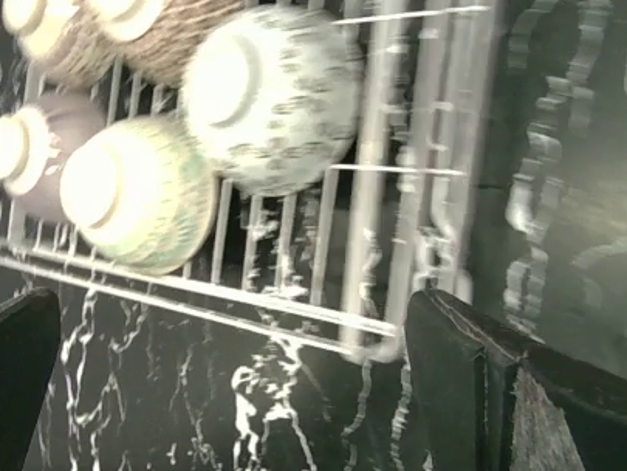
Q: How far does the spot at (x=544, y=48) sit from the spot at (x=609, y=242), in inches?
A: 4.3 inches
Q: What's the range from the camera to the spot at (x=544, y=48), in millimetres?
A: 339 millimetres
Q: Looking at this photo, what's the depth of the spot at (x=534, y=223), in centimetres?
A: 33.8 centimetres
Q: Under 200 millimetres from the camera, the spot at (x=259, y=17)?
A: no
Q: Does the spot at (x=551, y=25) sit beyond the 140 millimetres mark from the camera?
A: yes
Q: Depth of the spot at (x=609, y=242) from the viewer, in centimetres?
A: 31.8 centimetres
